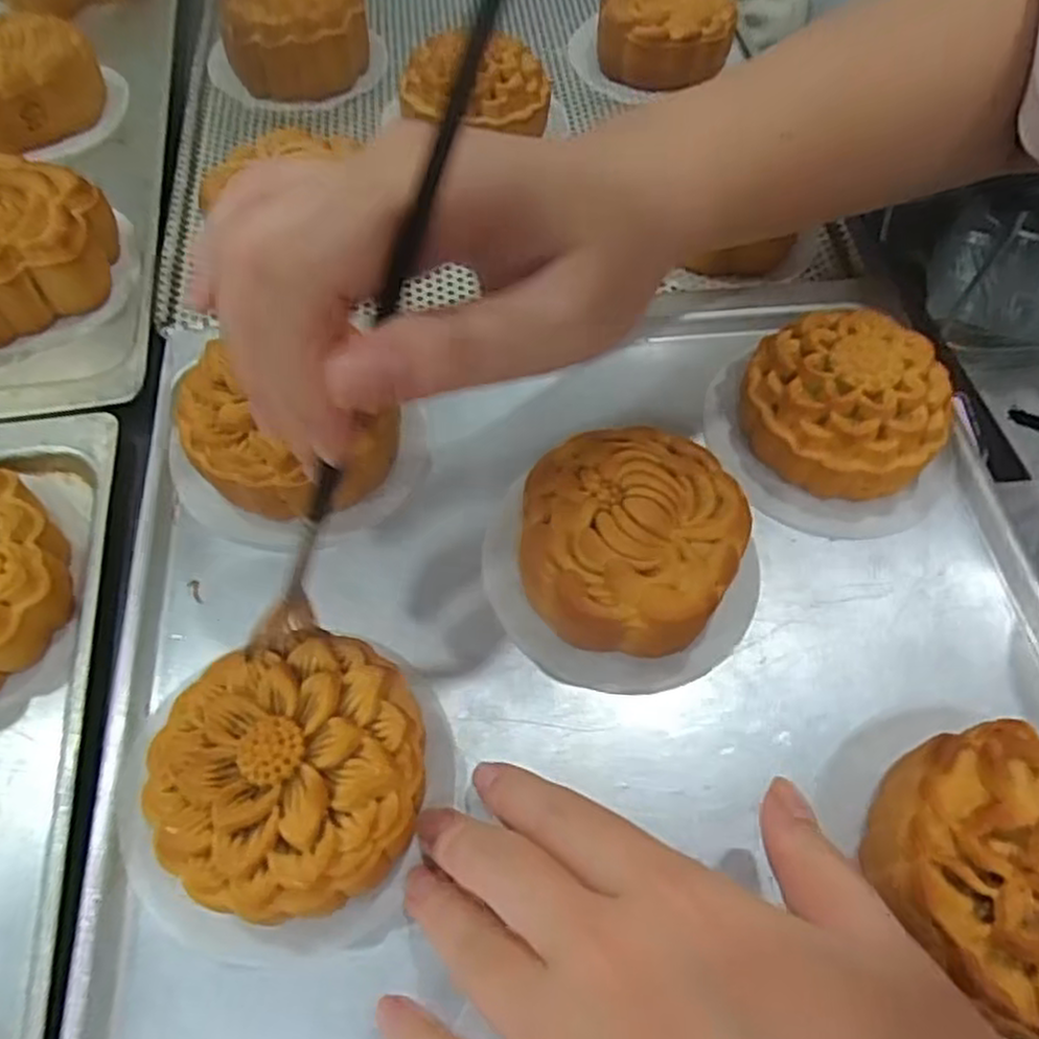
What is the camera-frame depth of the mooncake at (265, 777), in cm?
22.1
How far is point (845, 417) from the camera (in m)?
0.277
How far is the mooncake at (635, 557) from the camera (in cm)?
26.5
